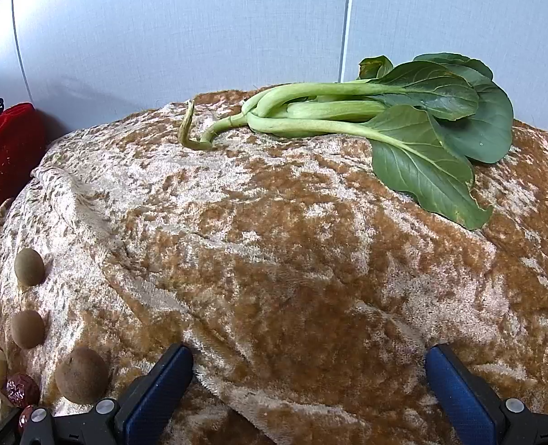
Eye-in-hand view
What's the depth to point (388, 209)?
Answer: 13.2 cm
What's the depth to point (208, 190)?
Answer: 15.7 cm
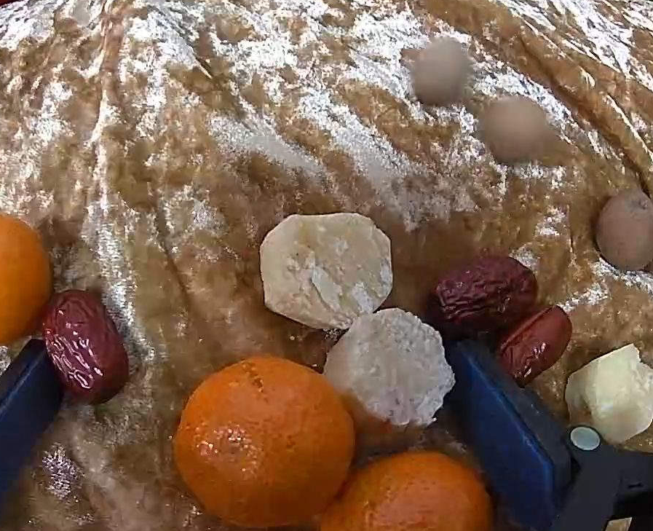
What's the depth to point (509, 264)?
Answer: 10.6 cm
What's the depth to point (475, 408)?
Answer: 9.3 cm
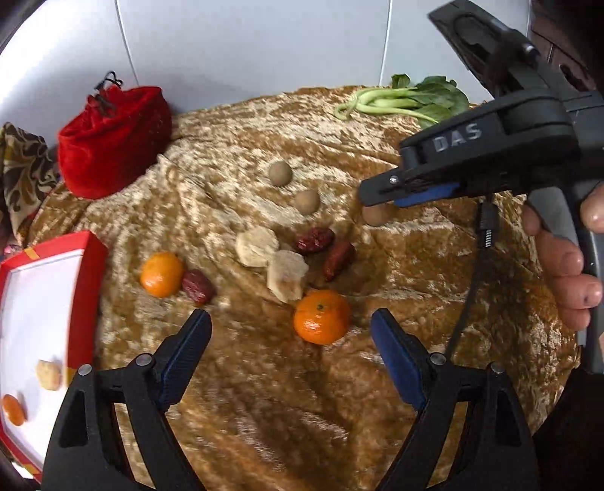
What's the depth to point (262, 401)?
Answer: 11.4 cm
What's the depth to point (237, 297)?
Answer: 15.5 cm
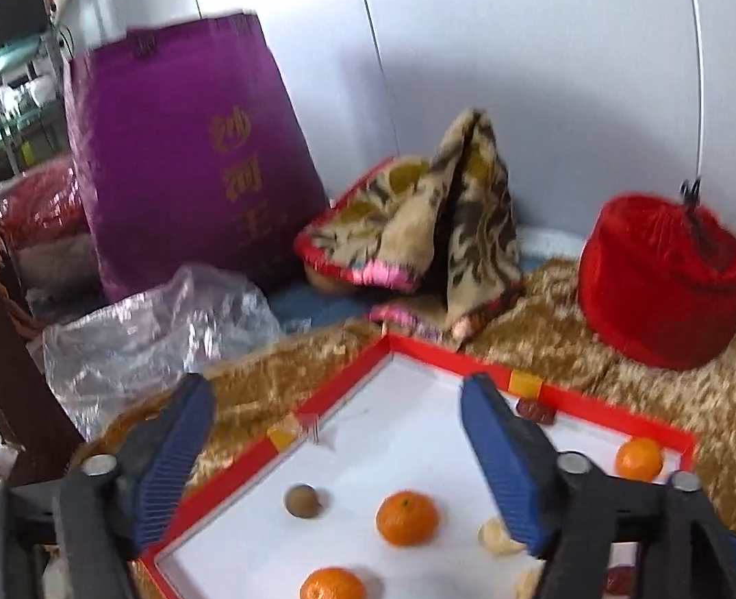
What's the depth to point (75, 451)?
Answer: 26.5 cm
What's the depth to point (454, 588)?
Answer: 18.8 cm
